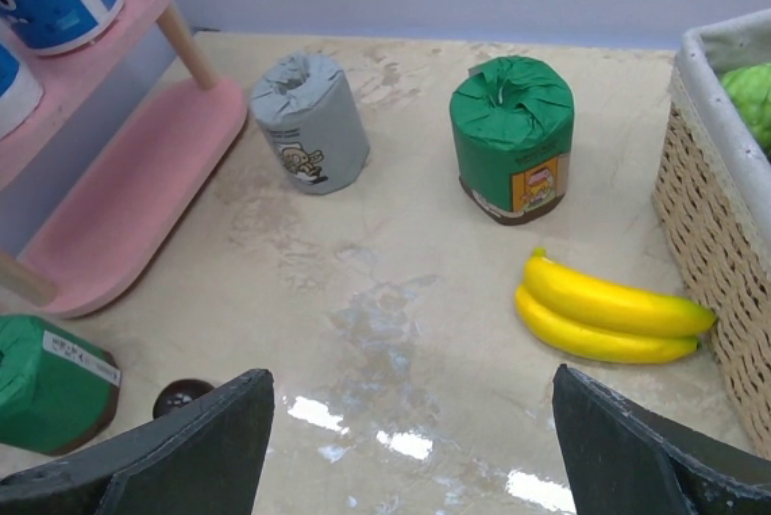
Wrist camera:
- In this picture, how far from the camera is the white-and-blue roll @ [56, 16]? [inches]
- 19.7 in
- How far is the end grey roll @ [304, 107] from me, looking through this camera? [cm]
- 53.0 cm
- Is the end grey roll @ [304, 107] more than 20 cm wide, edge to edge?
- no
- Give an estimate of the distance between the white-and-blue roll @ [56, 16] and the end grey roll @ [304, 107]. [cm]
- 24.6 cm
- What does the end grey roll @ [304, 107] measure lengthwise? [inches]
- 5.8 in
